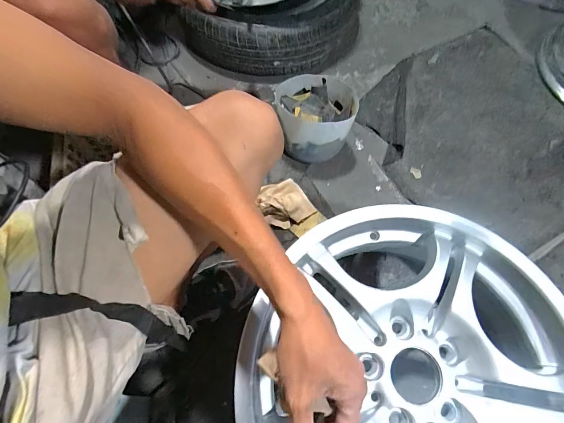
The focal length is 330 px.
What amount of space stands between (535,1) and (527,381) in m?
1.159

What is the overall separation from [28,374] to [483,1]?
56.98 inches

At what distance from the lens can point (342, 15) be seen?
832 millimetres

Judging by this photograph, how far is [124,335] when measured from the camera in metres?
0.392

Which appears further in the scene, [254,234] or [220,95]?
[220,95]

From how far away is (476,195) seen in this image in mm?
768

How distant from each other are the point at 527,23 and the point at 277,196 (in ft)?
3.352

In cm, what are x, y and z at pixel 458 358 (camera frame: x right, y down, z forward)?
(24.2, 20.0, 45.5)

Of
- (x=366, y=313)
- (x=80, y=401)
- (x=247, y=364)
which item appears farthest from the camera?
(x=366, y=313)

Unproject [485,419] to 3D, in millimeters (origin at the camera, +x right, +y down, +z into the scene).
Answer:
(255, 258, 418)

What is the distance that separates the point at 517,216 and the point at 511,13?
0.755 m

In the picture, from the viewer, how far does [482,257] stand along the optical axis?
499 mm

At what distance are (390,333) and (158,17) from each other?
1.027 m

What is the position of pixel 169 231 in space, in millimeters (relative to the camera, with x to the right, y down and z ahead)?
(-127, 21, 383)

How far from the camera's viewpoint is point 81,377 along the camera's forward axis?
329 mm

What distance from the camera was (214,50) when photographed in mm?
917

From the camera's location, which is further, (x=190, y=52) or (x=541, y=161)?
(x=190, y=52)

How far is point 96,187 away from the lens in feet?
1.151

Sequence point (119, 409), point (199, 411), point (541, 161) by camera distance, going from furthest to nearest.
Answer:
point (541, 161), point (199, 411), point (119, 409)

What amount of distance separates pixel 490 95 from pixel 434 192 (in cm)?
34.5

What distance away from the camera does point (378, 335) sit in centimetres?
47.7

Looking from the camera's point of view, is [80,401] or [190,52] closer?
[80,401]

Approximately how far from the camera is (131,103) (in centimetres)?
27.6
